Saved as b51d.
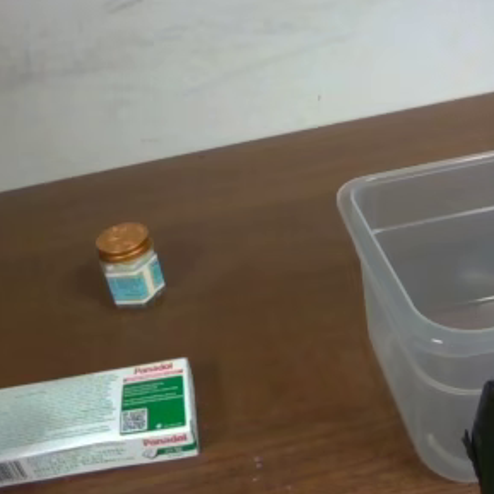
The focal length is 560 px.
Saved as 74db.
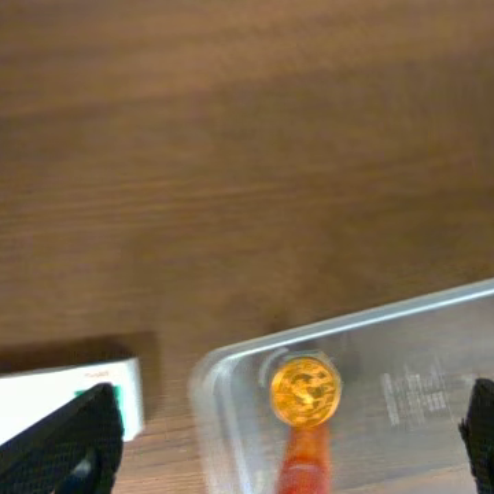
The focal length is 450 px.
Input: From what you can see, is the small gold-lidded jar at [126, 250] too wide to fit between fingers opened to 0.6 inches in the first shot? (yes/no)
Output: yes
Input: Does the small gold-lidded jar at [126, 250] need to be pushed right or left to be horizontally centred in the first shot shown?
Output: right
